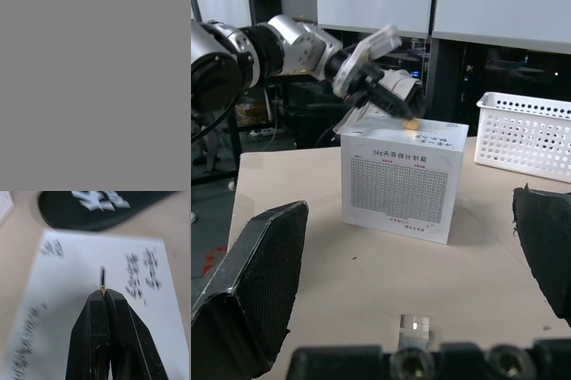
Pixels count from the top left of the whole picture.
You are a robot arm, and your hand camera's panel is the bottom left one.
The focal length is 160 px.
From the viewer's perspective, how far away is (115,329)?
0.063 m

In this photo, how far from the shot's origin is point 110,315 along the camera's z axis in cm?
7.0

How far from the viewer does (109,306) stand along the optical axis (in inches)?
2.87

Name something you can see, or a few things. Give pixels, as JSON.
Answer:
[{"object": "gold coin", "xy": [102, 288]}]

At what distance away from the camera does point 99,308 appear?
0.231 feet

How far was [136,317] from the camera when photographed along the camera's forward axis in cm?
6.8

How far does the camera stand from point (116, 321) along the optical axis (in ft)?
0.212

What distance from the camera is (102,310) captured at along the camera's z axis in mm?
69
